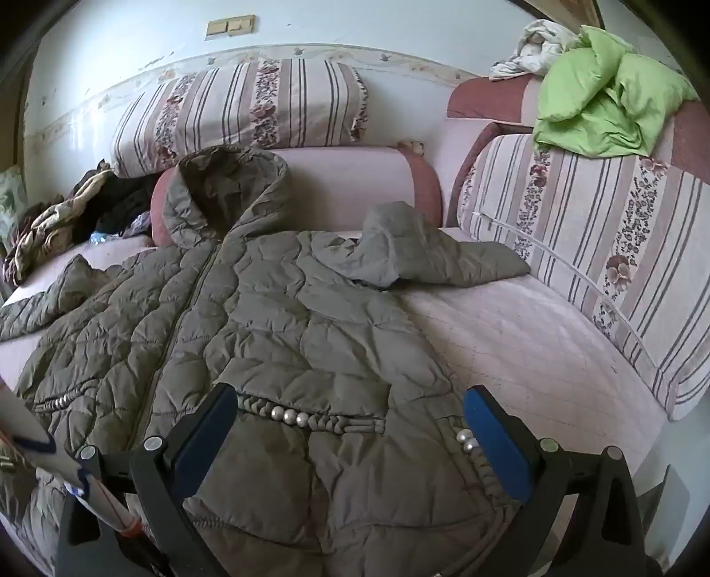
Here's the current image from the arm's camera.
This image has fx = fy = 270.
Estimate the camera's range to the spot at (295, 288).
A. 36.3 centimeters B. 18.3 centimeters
A

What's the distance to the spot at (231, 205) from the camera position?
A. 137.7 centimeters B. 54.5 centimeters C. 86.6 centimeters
B

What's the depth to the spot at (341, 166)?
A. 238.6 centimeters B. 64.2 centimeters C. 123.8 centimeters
B

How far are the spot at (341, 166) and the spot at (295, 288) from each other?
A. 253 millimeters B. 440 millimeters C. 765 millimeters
B

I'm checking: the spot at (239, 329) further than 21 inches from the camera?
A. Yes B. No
B

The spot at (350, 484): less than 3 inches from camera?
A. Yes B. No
B

